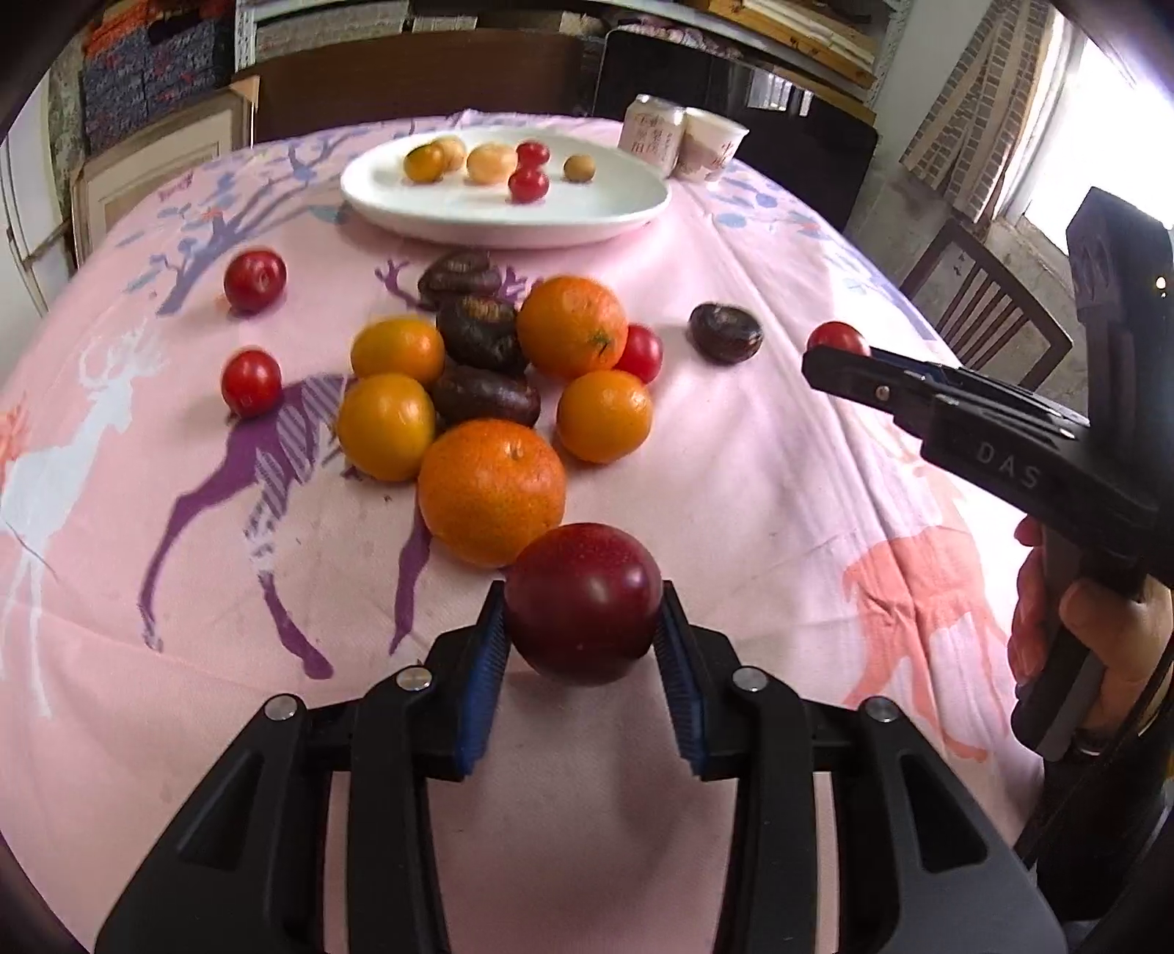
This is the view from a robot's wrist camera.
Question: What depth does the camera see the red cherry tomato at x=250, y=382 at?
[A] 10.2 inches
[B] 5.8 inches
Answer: B

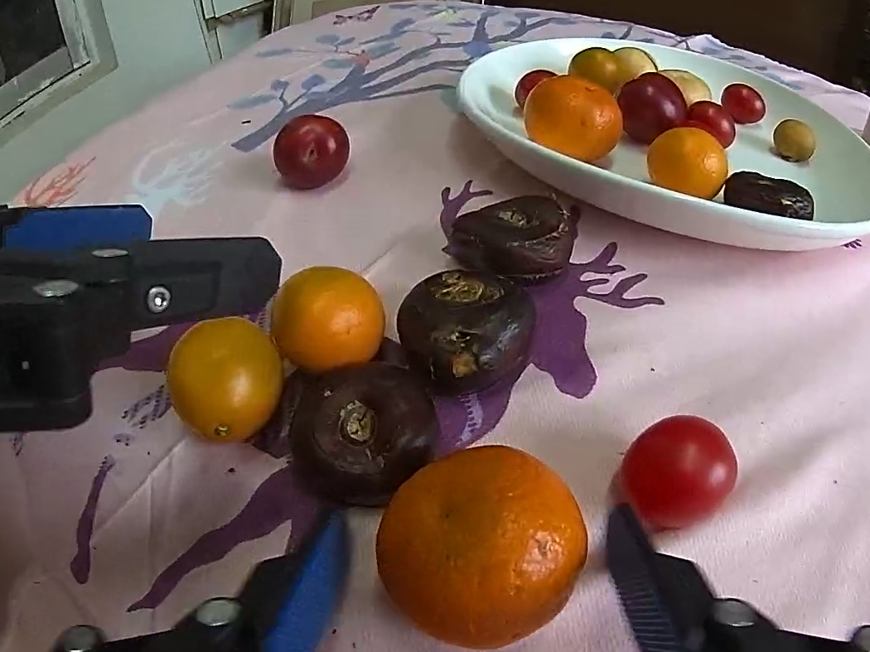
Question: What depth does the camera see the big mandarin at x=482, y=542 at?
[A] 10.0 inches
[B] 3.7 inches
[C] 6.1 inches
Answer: B

